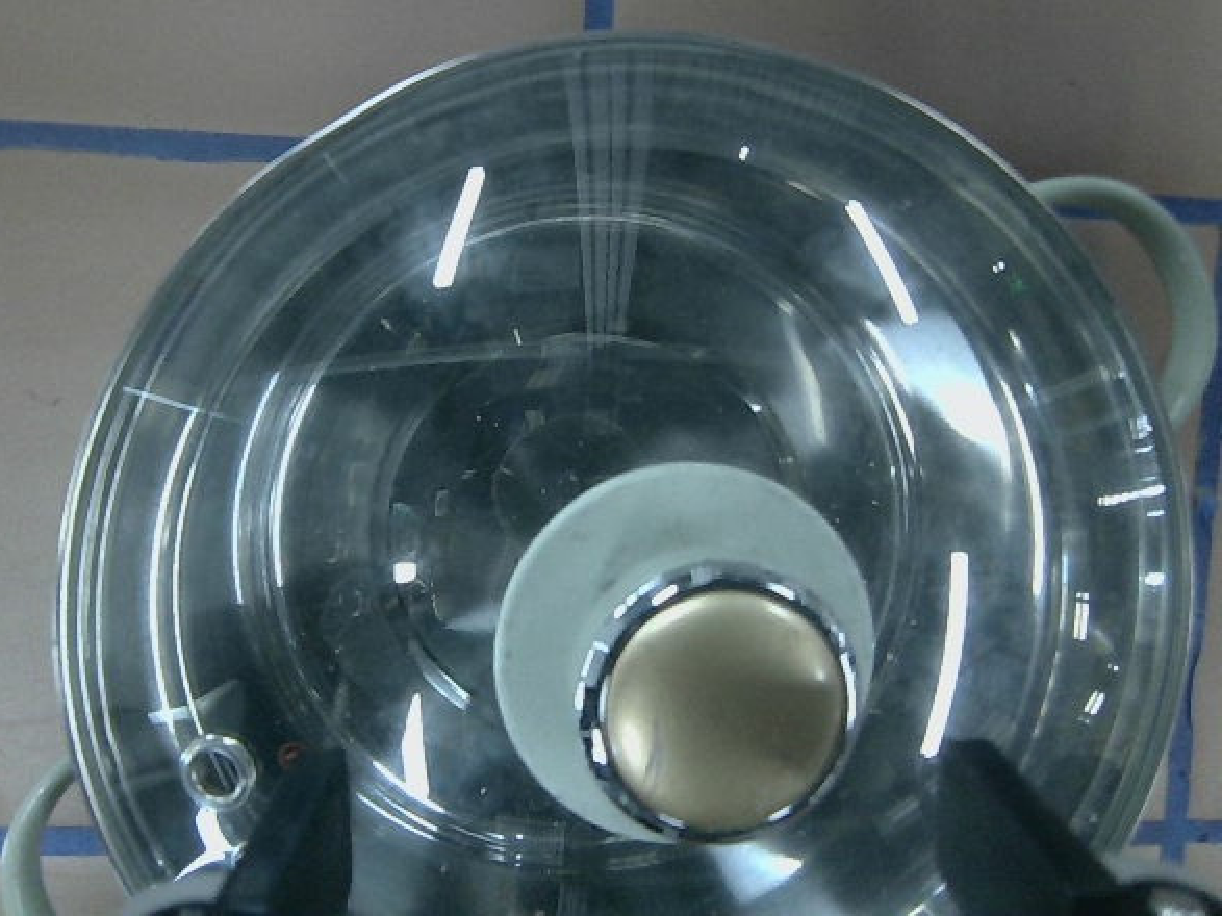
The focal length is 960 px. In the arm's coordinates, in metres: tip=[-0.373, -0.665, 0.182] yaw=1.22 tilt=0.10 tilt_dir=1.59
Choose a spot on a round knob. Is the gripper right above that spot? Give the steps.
Round knob: at (723, 704)
Where the gripper would land: (635, 765)
Gap right in the picture ≈ 0.012 m
Gap up in the picture ≈ 0.015 m
Picture right, in the arm's axes = (cos(yaw), sin(yaw)) = (cos(1.22), sin(1.22)) = (0.344, 0.939)
Picture up, in the arm's axes = (-sin(yaw), cos(yaw)) = (-0.939, 0.344)
Move = gap right × picture right + gap up × picture up = 0.012 × (0.344, 0.939) + 0.015 × (-0.939, 0.344) = (-0.010, 0.016) m
Target = tip + move = (-0.373, -0.665) + (-0.010, 0.016) = (-0.383, -0.649) m
Distance to move = √((-0.010)² + 0.016²) = 0.019 m
Lined up (within 0.02 m)? 0.019 < 0.02, so yes
